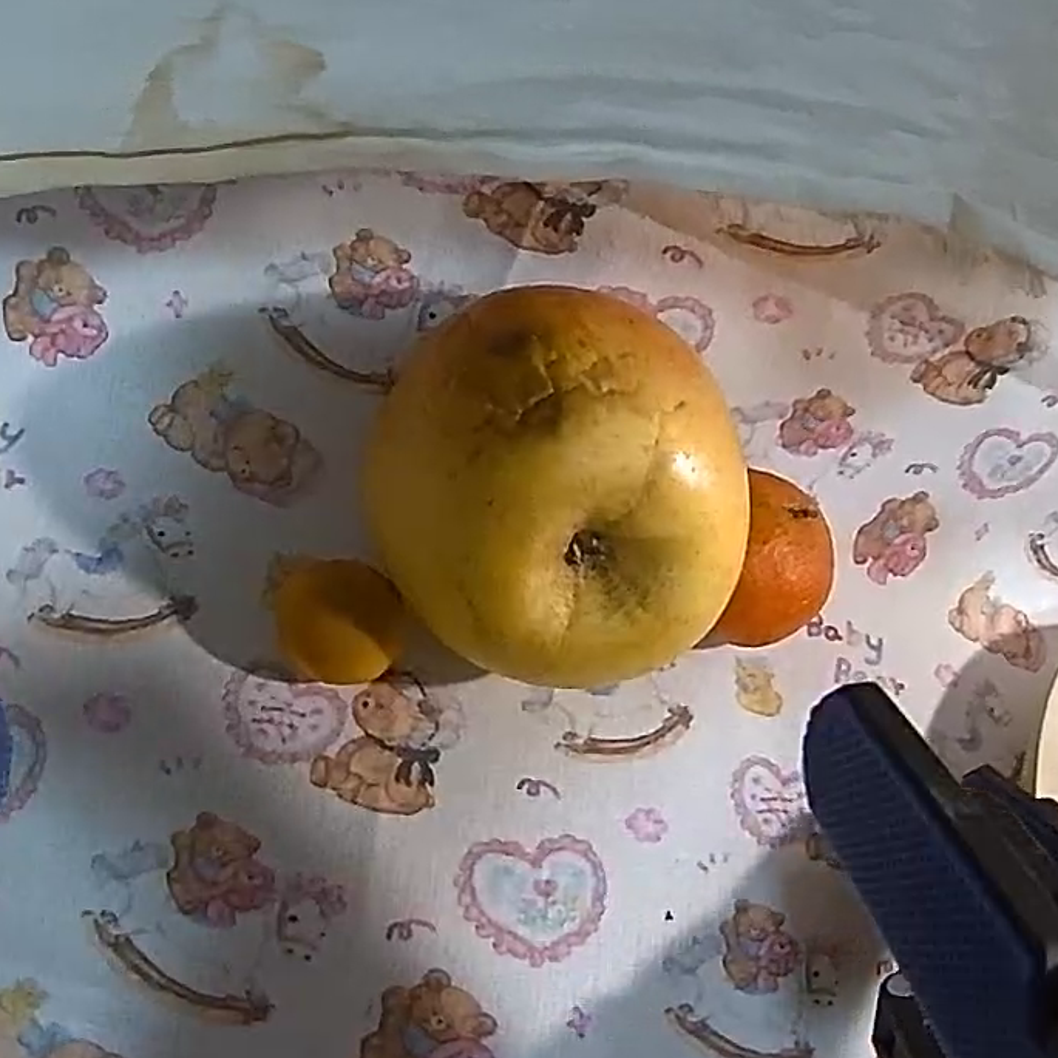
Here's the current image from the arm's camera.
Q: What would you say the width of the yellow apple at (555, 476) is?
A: roughly 8.0 cm
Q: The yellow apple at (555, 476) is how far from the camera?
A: roughly 17.8 cm
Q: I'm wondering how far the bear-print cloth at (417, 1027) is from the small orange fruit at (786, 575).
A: roughly 14.3 cm
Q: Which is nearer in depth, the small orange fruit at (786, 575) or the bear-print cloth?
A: the bear-print cloth
